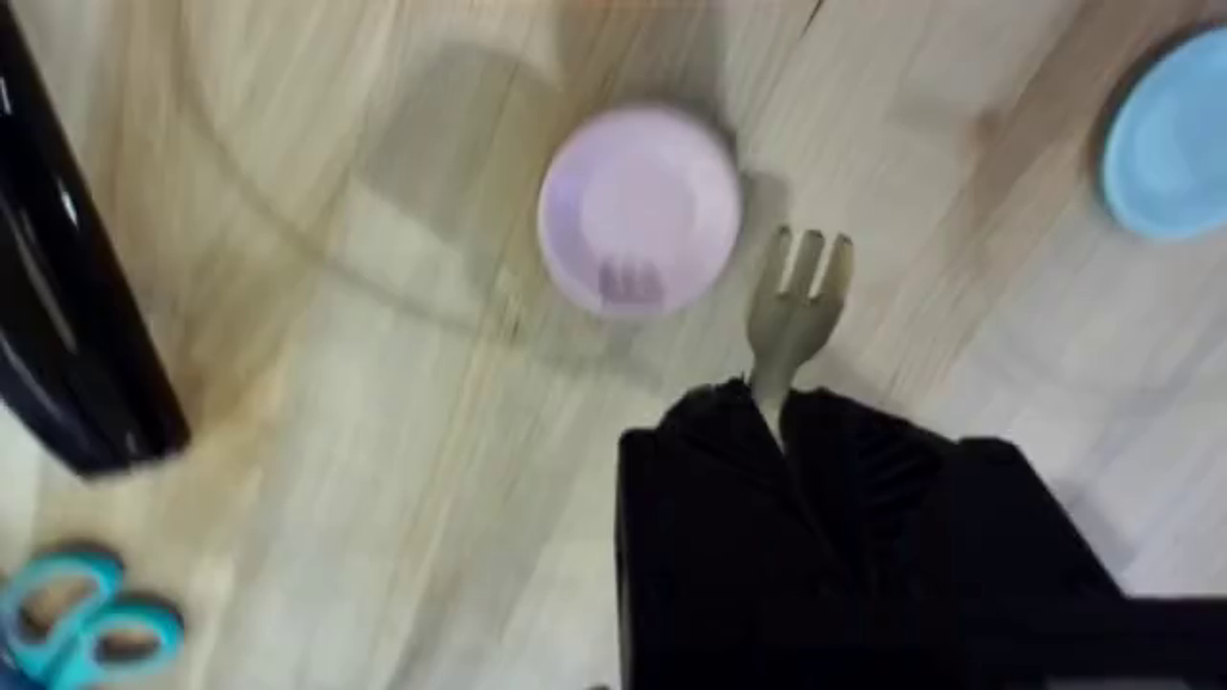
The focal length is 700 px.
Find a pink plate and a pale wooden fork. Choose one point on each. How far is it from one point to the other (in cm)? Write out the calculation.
Pink plate: pixel (639, 207), depth ~ 27.7 cm
Pale wooden fork: pixel (796, 307), depth ~ 19.9 cm
Offset across the image ~ 6.1 cm
Depth offset = 27.7 - 19.9 = 7.8 cm
Distance = sqrt(offset across the image**2 + depth offset**2) = sqrt(6.1**2 + 7.8**2) = 9.9 cm
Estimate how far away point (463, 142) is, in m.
0.267
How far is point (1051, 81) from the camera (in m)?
0.272
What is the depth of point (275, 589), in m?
0.353
